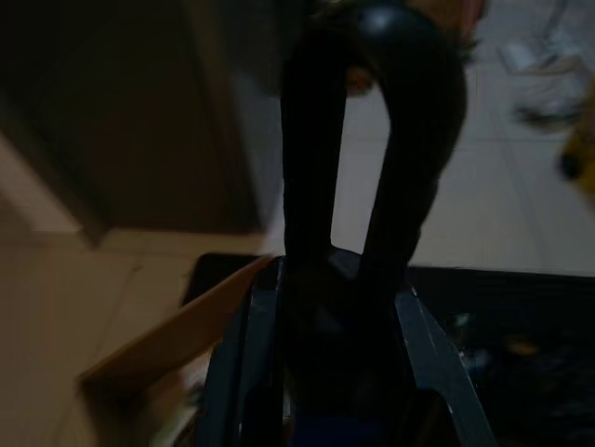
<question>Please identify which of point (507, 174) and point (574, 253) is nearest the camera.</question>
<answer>Point (574, 253)</answer>
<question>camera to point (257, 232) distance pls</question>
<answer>92.9 cm</answer>
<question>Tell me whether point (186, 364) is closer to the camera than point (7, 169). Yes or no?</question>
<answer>Yes</answer>
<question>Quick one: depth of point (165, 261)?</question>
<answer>93.6 cm</answer>
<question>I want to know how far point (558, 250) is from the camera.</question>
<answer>84.5 cm</answer>
